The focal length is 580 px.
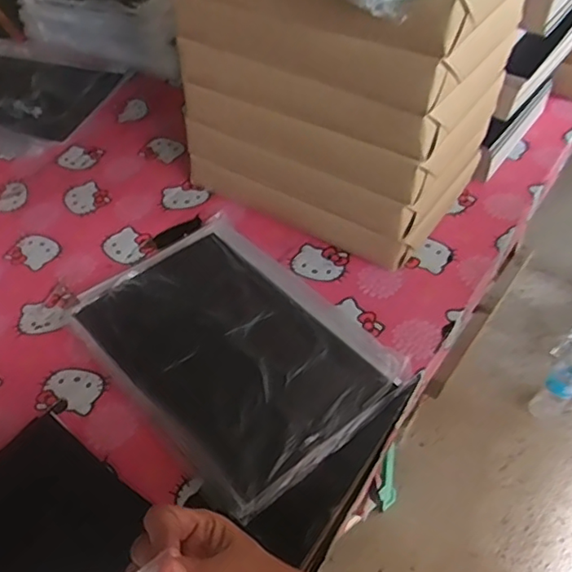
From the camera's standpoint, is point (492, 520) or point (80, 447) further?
point (492, 520)

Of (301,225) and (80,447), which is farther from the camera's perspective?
(301,225)

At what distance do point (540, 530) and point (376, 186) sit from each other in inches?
49.55

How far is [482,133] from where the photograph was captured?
97.9cm

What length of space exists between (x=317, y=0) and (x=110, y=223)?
1.557 feet

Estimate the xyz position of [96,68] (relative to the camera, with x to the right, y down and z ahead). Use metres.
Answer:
(-0.429, -0.483, 1.343)

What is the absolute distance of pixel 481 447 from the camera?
1745 mm

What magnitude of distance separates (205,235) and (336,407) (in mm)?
365

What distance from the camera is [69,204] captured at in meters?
1.01

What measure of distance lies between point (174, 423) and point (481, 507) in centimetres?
124.3

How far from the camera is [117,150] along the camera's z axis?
1133 millimetres

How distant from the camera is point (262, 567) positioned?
33.7cm

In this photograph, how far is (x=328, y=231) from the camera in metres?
0.93

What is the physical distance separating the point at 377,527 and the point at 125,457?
1051mm

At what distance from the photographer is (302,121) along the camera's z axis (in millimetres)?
821

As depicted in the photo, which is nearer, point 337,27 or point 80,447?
point 80,447

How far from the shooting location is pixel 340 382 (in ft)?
2.41

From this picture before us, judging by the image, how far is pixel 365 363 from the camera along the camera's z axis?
758mm

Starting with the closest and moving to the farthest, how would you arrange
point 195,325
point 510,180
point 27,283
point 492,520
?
point 195,325 → point 27,283 → point 510,180 → point 492,520

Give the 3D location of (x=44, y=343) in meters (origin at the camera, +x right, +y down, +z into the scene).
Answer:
(-0.340, 0.081, 0.785)

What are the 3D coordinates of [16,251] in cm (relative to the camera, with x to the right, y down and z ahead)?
(-43.8, -5.6, 92.0)

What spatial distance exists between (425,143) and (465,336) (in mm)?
1077

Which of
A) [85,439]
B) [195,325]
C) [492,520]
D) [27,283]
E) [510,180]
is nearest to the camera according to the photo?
[85,439]
